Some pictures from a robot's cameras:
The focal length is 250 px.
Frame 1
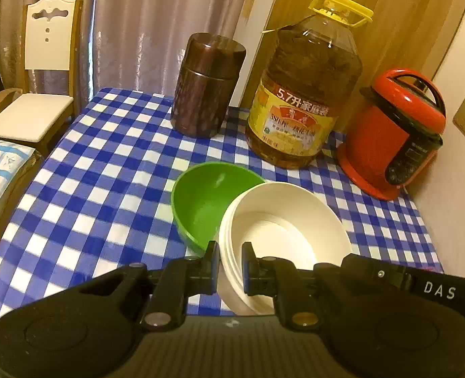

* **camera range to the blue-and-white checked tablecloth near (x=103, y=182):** 36.3 centimeters
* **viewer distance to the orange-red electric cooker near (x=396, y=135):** 41.8 centimeters
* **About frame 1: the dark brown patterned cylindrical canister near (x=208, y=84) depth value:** 42.8 centimeters
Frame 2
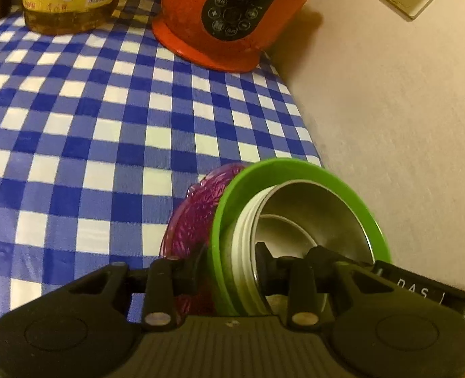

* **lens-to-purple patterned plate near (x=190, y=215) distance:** 17.0 centimeters
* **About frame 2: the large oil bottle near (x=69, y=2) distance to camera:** 21.2 centimeters
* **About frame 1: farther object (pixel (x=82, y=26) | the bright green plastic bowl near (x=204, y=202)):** Pixel (x=82, y=26)
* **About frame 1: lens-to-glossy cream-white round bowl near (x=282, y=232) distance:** 21.8 centimeters
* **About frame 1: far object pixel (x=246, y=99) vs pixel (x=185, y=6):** Pixel (x=185, y=6)
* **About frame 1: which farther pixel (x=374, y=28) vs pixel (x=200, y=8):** Pixel (x=200, y=8)
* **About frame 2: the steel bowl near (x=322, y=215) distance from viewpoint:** 18.5 centimeters
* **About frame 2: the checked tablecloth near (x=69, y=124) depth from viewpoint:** 20.8 centimeters
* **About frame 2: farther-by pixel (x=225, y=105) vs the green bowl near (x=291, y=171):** 14.6 centimeters
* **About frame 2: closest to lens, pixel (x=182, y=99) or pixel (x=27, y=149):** Pixel (x=27, y=149)
